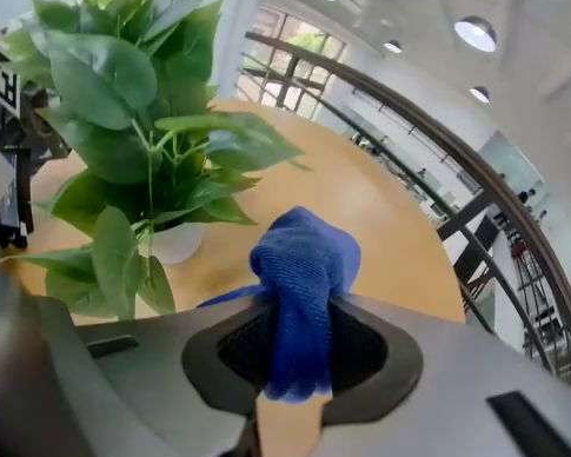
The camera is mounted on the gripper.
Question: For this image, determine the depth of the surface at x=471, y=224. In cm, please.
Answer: 229.2

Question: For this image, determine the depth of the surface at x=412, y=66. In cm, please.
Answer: 337.8

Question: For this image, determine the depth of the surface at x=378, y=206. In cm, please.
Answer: 41.9

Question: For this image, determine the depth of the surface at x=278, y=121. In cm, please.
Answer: 52.5

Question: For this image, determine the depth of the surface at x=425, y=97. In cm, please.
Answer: 358.9

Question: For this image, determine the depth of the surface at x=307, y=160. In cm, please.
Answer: 44.7

